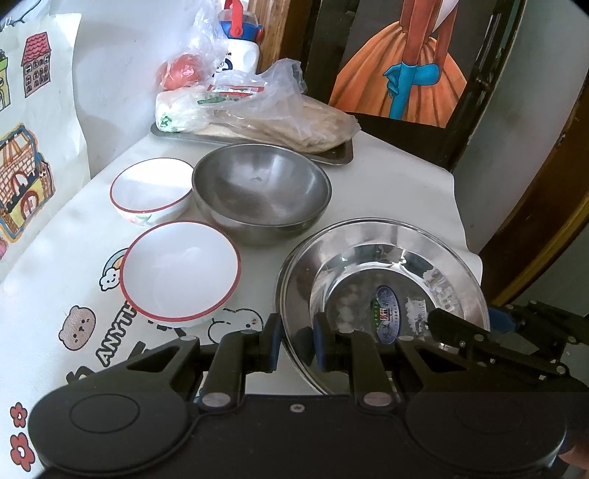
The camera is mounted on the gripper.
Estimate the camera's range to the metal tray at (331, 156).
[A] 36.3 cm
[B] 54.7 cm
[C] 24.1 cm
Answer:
[A]
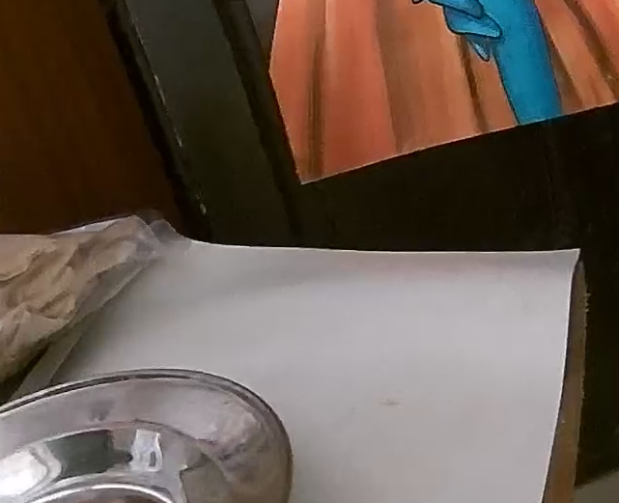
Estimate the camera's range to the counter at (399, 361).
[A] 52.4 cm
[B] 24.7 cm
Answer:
[B]
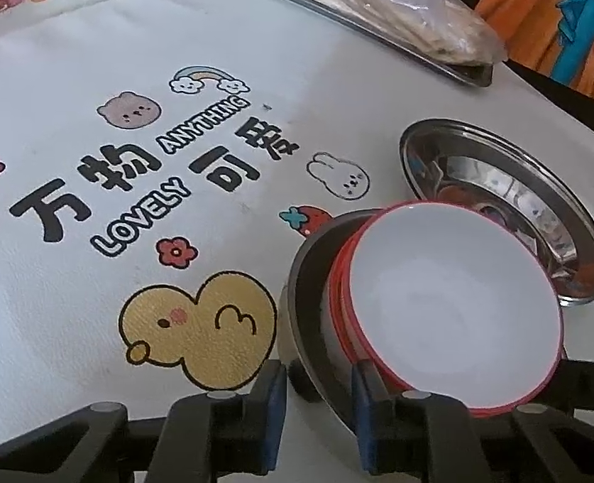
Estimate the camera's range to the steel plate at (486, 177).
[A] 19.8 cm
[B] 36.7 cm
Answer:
[B]
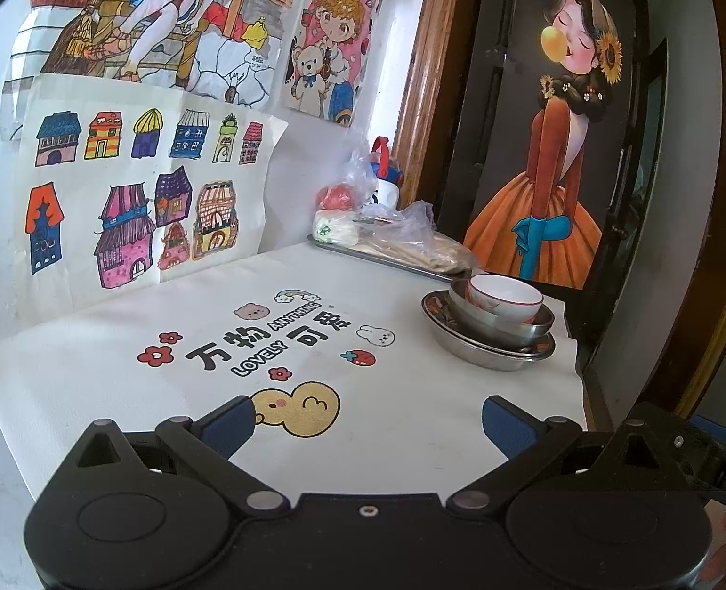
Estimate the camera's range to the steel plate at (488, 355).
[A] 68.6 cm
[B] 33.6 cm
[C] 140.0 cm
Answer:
[B]
